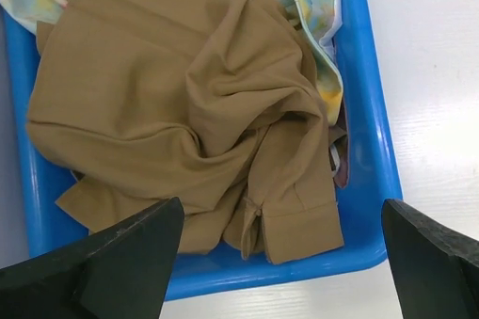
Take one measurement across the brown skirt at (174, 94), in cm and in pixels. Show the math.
Actual size ≈ 22.7 cm
Edge pixels: (36, 79), (326, 111)
Size in pixels = √((326 − 36)² + (111 − 79)²) = 292 px
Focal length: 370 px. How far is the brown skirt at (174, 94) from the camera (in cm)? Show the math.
Distance = focal length × actual size ÷ size in pixels = 370 × 22.7 ÷ 292 = 28.8 cm
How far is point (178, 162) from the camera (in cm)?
29.4
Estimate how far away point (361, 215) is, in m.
0.34
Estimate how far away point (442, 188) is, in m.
0.42
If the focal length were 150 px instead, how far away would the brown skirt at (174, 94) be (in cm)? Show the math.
Distance = focal length × actual size ÷ size in pixels = 150 × 22.7 ÷ 292 = 11.7 cm
